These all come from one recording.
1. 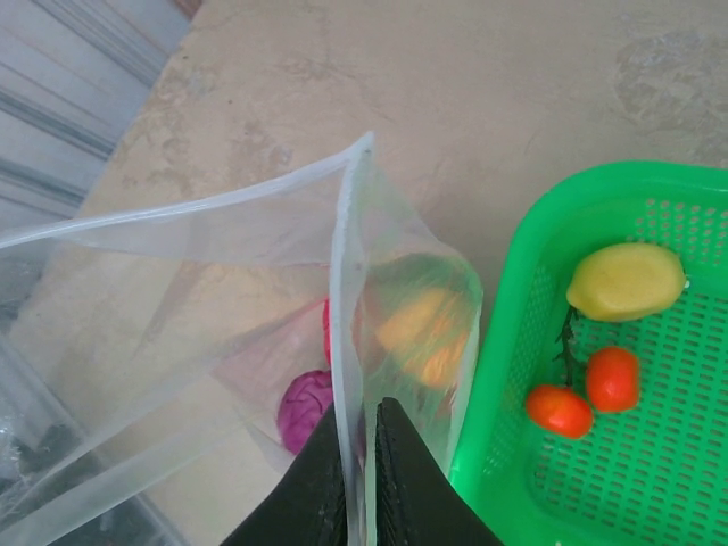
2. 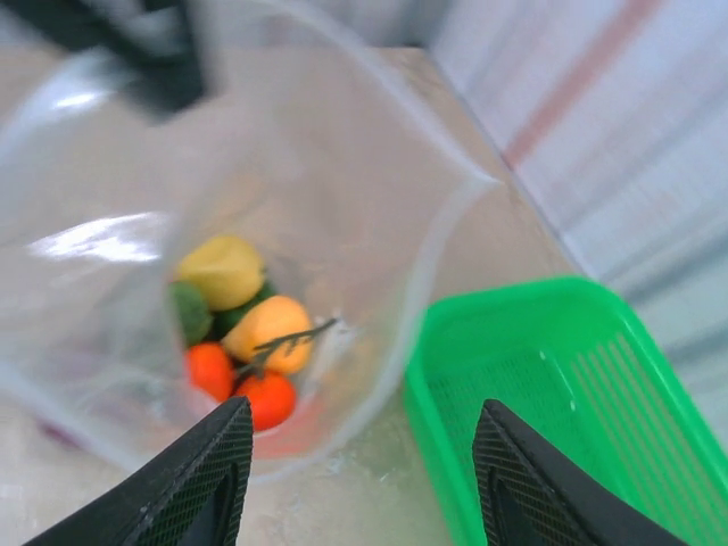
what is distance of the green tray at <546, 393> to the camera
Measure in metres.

0.474 m

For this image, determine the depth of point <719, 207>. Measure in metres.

0.471 m

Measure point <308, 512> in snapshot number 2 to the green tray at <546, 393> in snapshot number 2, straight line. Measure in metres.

0.275 m

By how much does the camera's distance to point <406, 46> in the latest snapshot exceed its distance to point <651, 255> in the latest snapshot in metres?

0.243 m

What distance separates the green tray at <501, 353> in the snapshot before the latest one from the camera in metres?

0.260 m

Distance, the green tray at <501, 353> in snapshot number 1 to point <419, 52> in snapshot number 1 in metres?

0.300 m

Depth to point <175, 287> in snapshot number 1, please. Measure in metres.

0.459 m

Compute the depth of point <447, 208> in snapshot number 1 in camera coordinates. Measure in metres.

0.383 m

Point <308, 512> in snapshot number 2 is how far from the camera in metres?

0.350 m

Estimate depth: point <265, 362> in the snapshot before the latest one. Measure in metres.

0.409 m

